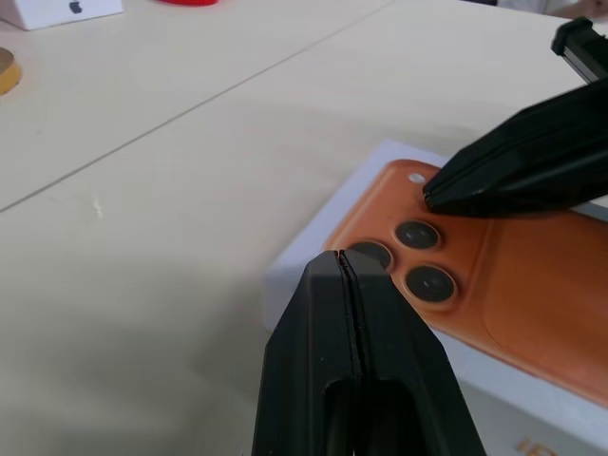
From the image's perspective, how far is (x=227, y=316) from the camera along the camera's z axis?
0.406 feet

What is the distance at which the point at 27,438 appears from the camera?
3.71 inches

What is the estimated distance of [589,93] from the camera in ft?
0.368

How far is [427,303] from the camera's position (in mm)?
107

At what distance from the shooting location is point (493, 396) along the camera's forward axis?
8.7 cm

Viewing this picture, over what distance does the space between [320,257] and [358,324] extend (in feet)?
0.104

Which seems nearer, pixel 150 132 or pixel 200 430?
pixel 200 430

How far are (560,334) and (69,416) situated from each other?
0.441ft

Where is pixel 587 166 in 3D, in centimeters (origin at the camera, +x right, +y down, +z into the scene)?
(8.3, -1.8, 10.9)

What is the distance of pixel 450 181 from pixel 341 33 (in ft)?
0.948

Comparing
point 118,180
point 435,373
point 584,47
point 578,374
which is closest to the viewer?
point 435,373

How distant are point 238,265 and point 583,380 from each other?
10.9 centimetres

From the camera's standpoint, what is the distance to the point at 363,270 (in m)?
0.084

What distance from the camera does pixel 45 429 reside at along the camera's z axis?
0.096 metres

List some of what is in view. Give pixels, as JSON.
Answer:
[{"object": "small white box", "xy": [59, 10]}]

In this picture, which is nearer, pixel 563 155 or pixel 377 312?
pixel 377 312

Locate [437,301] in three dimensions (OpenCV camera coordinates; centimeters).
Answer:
(3.8, 2.1, 10.7)

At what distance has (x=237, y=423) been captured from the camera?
100 millimetres
